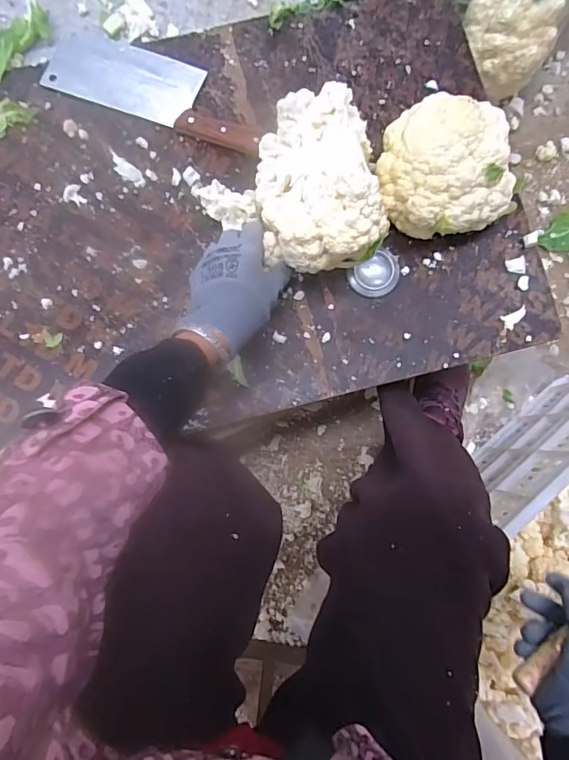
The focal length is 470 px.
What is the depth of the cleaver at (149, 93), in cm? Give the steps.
Edge pixels: (47, 62), (260, 135)
Real size ≈ 28.6 cm
Size in pixels = √((260 − 47)² + (135 − 62)²) = 225 px
Depth = focal length × real size ÷ size in pixels = 470 × 28.6 ÷ 225 = 59.7 cm
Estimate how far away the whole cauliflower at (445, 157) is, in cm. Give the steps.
Edge pixels: (444, 92), (444, 235)
Real size ≈ 16.6 cm
Size in pixels = 235 − 92 = 143 px
Depth = focal length × real size ÷ size in pixels = 470 × 16.6 ÷ 143 = 54.6 cm
